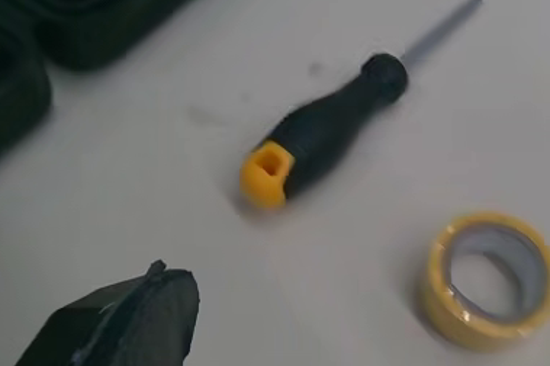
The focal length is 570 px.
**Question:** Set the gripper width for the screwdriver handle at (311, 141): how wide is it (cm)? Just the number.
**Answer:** 2.3

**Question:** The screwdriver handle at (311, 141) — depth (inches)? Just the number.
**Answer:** 7.9

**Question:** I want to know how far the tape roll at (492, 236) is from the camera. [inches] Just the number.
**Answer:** 8.0

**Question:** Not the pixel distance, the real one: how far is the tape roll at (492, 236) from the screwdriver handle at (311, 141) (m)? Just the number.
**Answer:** 0.073

